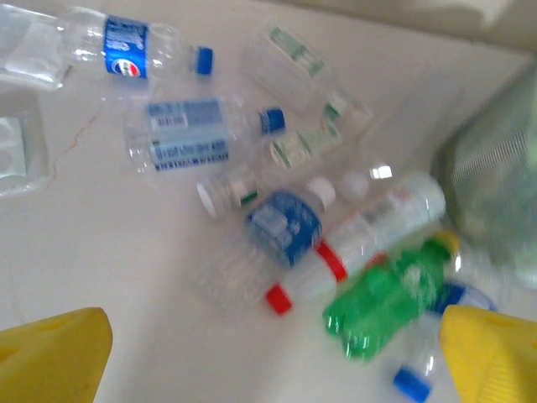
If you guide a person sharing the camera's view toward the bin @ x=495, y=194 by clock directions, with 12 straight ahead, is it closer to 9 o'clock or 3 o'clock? 3 o'clock
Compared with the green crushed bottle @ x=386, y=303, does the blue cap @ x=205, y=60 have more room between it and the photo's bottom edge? yes
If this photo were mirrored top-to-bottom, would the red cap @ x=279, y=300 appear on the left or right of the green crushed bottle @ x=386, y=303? left
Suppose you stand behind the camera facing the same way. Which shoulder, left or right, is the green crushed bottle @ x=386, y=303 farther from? left
